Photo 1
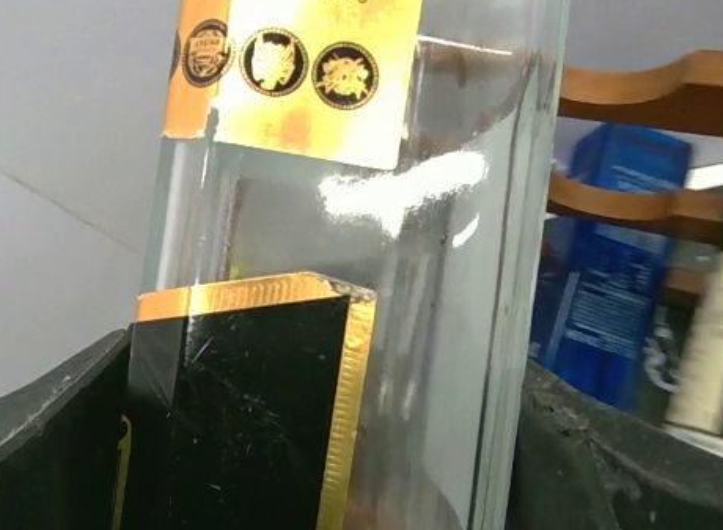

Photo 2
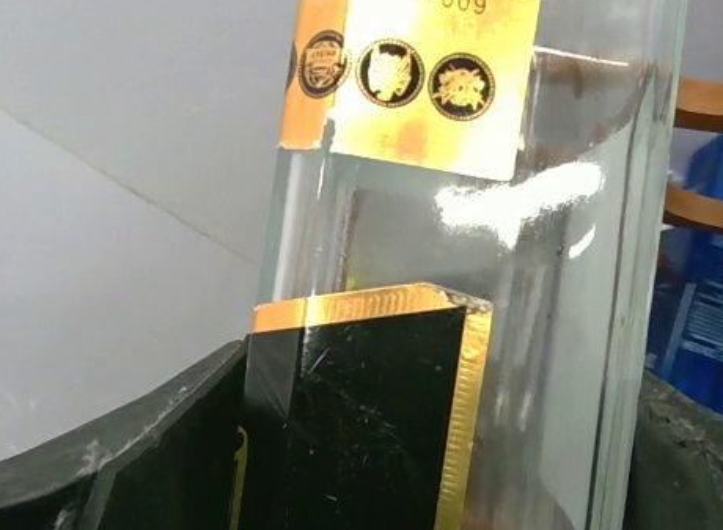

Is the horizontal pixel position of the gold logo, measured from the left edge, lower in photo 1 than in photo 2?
yes
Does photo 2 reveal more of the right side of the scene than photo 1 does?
no
